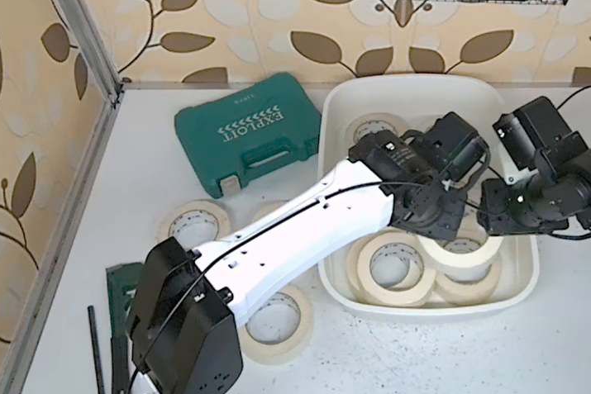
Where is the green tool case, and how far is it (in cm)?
(232, 138), 108.5 cm
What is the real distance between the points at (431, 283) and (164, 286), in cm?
49.5
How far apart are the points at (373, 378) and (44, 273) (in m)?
0.59
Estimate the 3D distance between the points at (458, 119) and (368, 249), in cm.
33.9
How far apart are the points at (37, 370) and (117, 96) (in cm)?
57.6
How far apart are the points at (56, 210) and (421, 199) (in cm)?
80.2
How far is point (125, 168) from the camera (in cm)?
111.8
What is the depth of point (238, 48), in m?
1.20
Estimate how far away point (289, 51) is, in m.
1.20
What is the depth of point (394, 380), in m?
0.87
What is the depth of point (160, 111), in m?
1.21
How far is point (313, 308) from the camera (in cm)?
92.3
